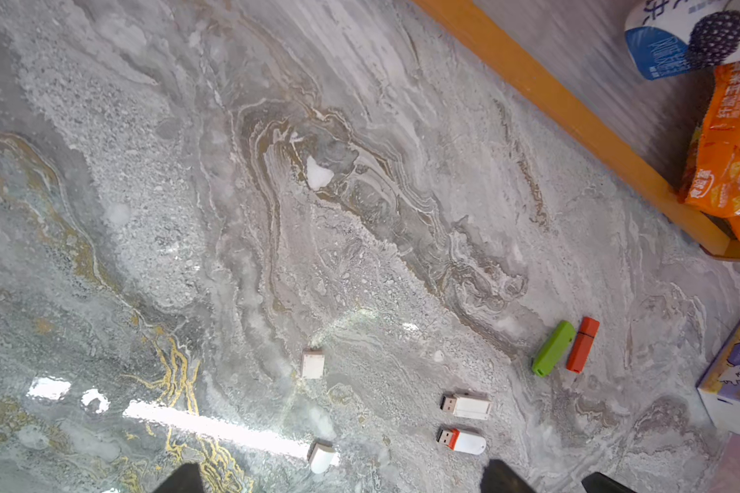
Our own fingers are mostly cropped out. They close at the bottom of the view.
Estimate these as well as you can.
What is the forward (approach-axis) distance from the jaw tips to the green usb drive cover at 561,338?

0.212 metres

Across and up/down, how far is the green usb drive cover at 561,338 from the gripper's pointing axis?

right: 0.219 metres / down: 0.103 metres

